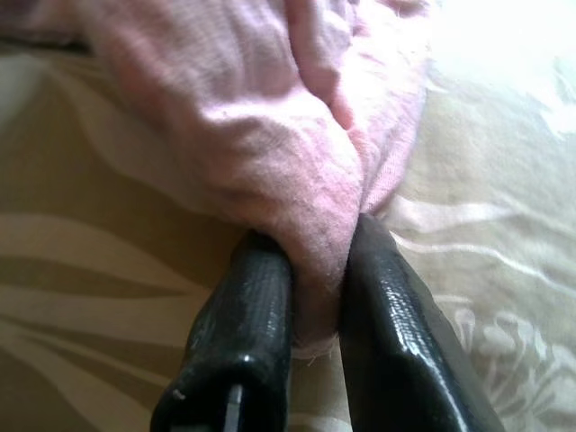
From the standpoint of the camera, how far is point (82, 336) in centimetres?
9.0

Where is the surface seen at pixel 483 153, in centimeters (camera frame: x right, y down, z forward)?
(8.0, -2.4, 14.0)

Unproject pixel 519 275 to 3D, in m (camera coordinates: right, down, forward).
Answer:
(0.080, 0.021, 0.119)

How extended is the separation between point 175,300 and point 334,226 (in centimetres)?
4.6

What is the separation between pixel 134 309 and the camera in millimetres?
93

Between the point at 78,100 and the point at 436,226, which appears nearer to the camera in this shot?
the point at 78,100

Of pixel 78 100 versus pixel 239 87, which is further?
pixel 78 100

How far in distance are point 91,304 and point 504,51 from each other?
0.21m

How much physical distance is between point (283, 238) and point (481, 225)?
88mm

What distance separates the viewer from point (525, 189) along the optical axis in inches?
5.43

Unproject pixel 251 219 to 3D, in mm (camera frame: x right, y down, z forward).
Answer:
(-7, 1, 72)

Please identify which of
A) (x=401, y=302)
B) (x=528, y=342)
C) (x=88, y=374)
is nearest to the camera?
(x=401, y=302)

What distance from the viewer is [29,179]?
0.09 meters

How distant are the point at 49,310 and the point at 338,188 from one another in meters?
0.08

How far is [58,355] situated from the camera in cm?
8.8

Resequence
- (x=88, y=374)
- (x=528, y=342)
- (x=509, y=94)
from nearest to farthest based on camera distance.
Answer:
(x=88, y=374)
(x=528, y=342)
(x=509, y=94)

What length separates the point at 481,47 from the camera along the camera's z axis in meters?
0.17

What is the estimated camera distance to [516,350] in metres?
0.11

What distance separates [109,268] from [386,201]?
0.306 ft

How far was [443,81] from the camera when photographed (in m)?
0.15

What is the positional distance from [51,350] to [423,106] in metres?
0.15

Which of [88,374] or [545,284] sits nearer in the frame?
[88,374]

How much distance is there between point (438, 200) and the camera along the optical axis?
0.12m
